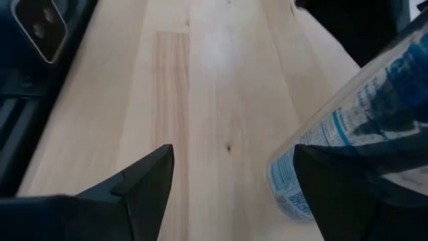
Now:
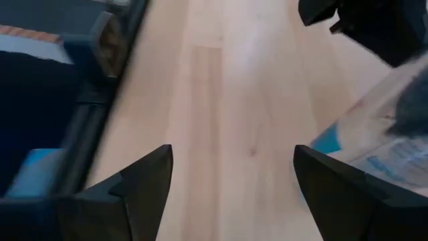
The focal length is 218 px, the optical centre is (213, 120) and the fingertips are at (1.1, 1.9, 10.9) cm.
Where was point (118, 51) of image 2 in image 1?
[62, 34]
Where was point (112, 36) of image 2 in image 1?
[47, 12]
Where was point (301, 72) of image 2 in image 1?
[278, 62]
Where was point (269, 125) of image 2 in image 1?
[246, 118]
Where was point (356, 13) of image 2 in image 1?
out of view
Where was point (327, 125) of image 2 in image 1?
[309, 116]
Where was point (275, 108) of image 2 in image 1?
[252, 99]
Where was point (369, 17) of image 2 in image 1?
out of view
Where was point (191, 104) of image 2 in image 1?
[154, 95]
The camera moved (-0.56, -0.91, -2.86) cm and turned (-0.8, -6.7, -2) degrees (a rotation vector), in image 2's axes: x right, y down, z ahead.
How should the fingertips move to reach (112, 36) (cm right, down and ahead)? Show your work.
Match in image 1: (47, 12)
Lens distortion: small
Corrected for the turn = (47, 12) rotated by (0.8, 6.7, 2) degrees = (87, 12)
Shift in x = 87 − 112 = -25 px
Pixels from centre = 87 − 213 = -126 px
Depth = (focal length × move right − pixels from centre × move ahead) ÷ shift = (218 × (-0.56) − (-126) × (-2.86)) ÷ (-25) = (-122.08 − 360.36) ÷ (-25) = -482.44 ÷ (-25) = 19.3 cm
Right of the camera ≈ -9.1 cm
Down from the camera ≈ -7.5 cm
Offset = (right, down, depth) − fingertips = (-9.1, -7.5, 19.3) − (1.1, 1.9, 10.9) = (-10.2, -9.4, 8.4) cm
Between the fingers? no
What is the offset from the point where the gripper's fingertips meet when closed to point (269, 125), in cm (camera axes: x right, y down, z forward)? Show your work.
Match in image 1: (246, 118)
Lens distortion: small
Corrected for the turn = (246, 118) rotated by (0.8, 6.7, 2) degrees = (273, 116)
Shift in y = 116 − 125 = -9 px, too small to triangulate
Depth ≈ 20.9 cm
Right of the camera = (x − centre x) × depth ÷ focal length = (269 − 213) × 20.9 ÷ 218 = 5.4 cm
Down from the camera = (y − centre y) × depth ÷ focal length = (125 − 120) × 20.9 ÷ 218 = 0.5 cm
Offset = (right, down, depth) − fingertips = (5.4, 0.5, 20.9) − (1.1, 1.9, 10.9) = (4.3, -1.4, 10.0) cm
Between the fingers? no
